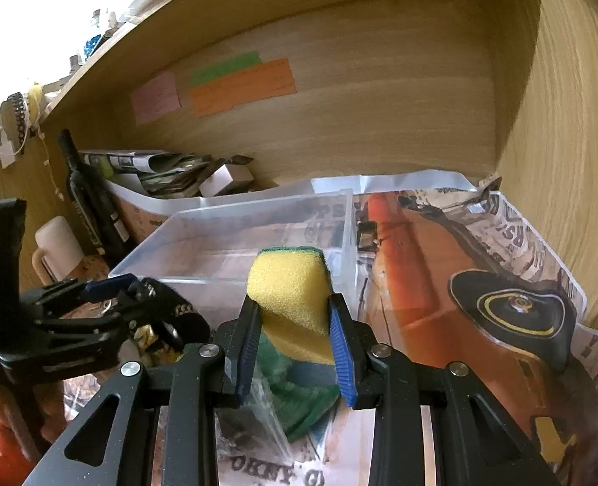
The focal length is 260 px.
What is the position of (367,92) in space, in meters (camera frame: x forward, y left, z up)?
(0.333, -0.103, 0.222)

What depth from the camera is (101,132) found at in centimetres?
44.6

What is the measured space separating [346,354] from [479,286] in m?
0.22

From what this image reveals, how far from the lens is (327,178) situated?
0.43m

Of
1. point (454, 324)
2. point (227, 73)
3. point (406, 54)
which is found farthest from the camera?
point (227, 73)

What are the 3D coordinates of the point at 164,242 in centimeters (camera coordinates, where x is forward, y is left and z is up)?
(32.4, 18.3, 0.0)

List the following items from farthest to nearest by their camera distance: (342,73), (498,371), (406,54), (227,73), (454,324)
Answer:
(227,73) → (342,73) → (406,54) → (454,324) → (498,371)

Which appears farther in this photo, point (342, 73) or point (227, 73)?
point (227, 73)

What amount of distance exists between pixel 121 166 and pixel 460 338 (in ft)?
1.79

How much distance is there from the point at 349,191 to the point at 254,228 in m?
0.16

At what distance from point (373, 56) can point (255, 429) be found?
0.44 meters

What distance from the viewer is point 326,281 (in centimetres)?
11.4

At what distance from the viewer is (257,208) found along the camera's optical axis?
333 millimetres

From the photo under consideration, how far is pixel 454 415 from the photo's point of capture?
48 mm

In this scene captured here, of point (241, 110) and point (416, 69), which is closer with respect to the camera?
point (416, 69)

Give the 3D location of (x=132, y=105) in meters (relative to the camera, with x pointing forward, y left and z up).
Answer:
(0.444, 0.377, 0.312)

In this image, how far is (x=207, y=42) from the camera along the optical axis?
12.36 inches

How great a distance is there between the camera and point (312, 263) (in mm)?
112

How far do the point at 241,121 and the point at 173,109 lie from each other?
0.16 metres

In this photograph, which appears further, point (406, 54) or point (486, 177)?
point (486, 177)

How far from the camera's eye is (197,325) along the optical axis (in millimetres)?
186

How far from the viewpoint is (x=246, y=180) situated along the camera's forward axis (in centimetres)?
44.1

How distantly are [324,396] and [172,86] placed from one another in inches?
21.52
